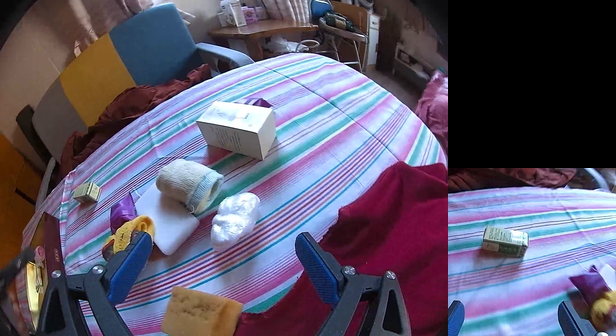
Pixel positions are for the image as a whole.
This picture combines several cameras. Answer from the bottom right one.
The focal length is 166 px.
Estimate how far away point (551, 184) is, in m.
0.442
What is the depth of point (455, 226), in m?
0.296
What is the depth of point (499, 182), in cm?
43.4
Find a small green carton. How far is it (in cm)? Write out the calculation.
Location: (505, 242)
Edges: (483, 237), (527, 246)
Span in the image = sqrt((527 - 483)^2 + (246 - 237)^2) = 45 px
Real span: about 7.1 cm
Distance from the camera = focal length * real span / span in the image = 166 * 7.1 / 45 = 26.2 cm
